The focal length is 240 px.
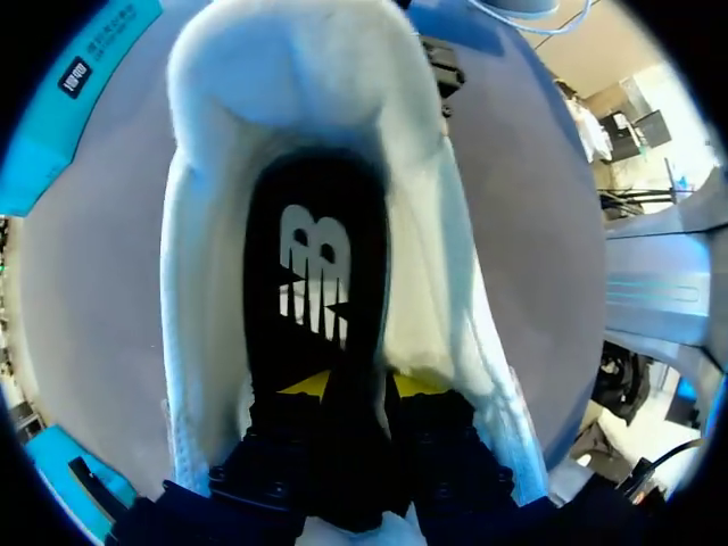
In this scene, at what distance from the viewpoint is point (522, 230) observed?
153mm

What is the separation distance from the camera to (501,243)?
0.150m

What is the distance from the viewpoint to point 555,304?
0.525 feet

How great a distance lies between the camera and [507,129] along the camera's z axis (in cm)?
15.2

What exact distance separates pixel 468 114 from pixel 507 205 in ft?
0.264

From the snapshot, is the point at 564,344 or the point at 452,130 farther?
the point at 564,344

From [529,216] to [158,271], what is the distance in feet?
0.902

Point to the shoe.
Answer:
(206, 286)

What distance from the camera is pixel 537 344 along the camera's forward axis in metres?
0.158

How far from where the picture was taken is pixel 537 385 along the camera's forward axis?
16.0cm

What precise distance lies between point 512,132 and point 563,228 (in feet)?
0.323

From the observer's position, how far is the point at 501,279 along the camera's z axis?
0.150m

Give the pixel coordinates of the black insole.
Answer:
[313,274]

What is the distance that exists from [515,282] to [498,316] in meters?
0.029

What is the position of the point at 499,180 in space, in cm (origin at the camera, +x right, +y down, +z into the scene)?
(10.4, -7.4, 15.0)

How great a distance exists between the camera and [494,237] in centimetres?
14.9

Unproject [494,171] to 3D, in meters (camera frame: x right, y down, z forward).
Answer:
(0.100, -0.081, 0.149)
